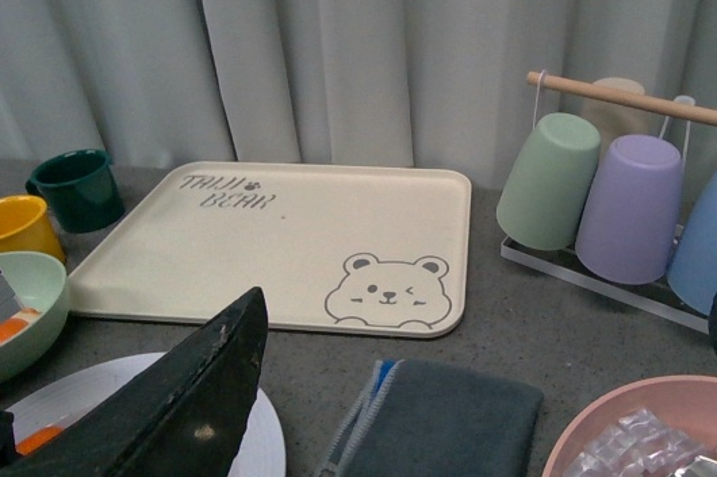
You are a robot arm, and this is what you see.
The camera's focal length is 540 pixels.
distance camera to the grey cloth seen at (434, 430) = 367 mm
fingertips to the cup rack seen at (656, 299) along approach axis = 288 mm
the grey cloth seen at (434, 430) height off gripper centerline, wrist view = down by 263 mm
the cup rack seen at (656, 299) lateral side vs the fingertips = right
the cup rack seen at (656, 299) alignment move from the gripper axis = right by 191 mm, then down by 263 mm
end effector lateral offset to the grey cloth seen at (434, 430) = left by 7 mm
